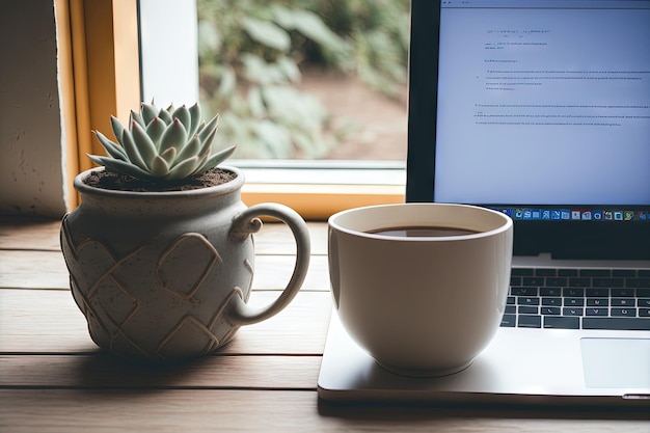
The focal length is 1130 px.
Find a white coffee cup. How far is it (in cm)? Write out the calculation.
Location: (420, 282)
Edge pixels: (330, 268), (505, 297)
Size in the image = √((505 − 330)² + (297 − 268)²) = 177 px
Real size ≈ 9.3 cm
Distance from the camera = focal length × real size ÷ size in the image = 1130 × 9.3 ÷ 177 = 59.4 cm
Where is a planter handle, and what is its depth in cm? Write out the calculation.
Location: (300, 267)
Edge pixels: (261, 321), (279, 205)
Size in the image = √((279 − 261)² + (321 − 205)²) = 117 px
Real size ≈ 6.6 cm
Distance from the camera = focal length × real size ÷ size in the image = 1130 × 6.6 ÷ 117 = 63.7 cm
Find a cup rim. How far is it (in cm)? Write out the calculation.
Location: (421, 205)
Edge pixels: (327, 221), (512, 223)
Size in the image = √((512 − 327)² + (223 − 221)²) = 185 px
Real size ≈ 10.1 cm
Distance from the camera = focal length × real size ÷ size in the image = 1130 × 10.1 ÷ 185 = 61.7 cm
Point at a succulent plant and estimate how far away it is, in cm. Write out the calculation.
Location: (162, 144)
Edge pixels: (88, 155), (234, 146)
Size in the image = √((234 − 88)² + (155 − 146)²) = 146 px
Real size ≈ 8.1 cm
Distance from the camera = focal length × real size ÷ size in the image = 1130 × 8.1 ÷ 146 = 62.7 cm
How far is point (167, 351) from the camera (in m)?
0.635
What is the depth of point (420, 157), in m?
0.748
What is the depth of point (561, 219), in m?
0.751
